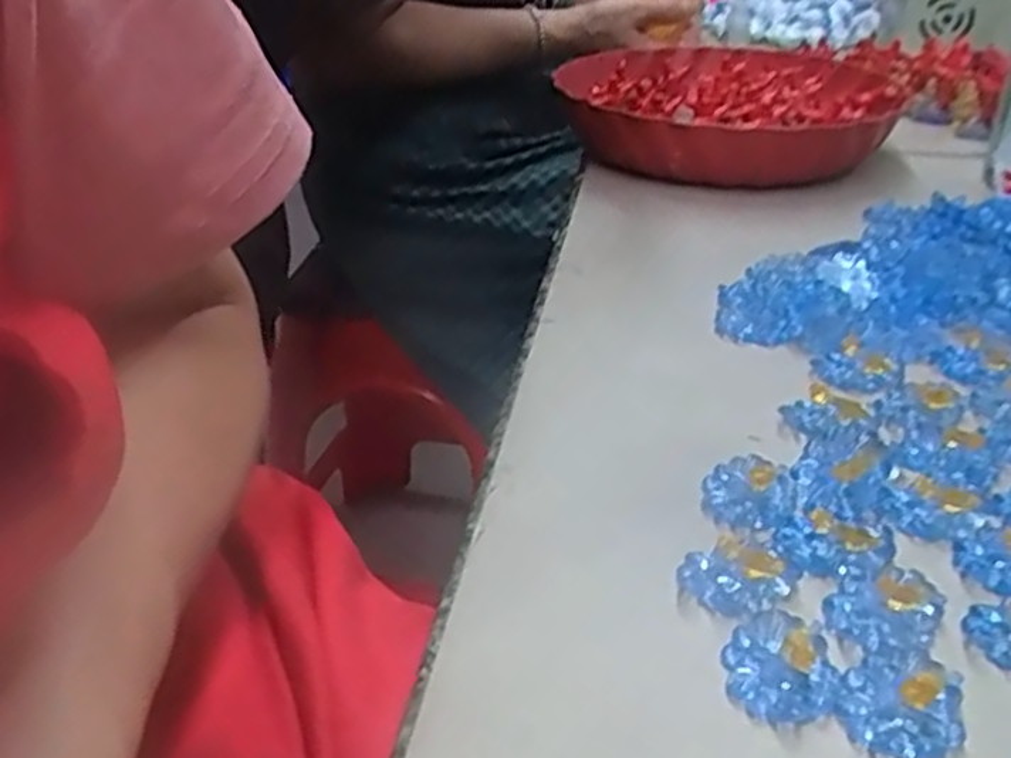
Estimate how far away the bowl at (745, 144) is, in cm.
71.3
